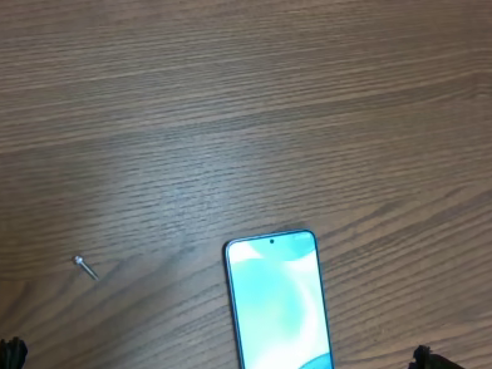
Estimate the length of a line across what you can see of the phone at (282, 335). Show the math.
True size ≈ 7.4 cm
Edges: (237, 342), (328, 329)
Apparent size = sqrt((328 - 237)^2 + (342 - 329)^2) = 92 px
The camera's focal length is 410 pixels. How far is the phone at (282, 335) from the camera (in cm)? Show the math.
Depth = focal length * true size / apparent size = 410 * 7.4 / 92 = 33.0 cm
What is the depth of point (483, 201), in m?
0.378
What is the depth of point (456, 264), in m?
0.368
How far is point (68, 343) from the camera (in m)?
0.287
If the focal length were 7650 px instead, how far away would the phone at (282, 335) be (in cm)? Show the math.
Depth = focal length * true size / apparent size = 7650 * 7.4 / 92 = 615.3 cm
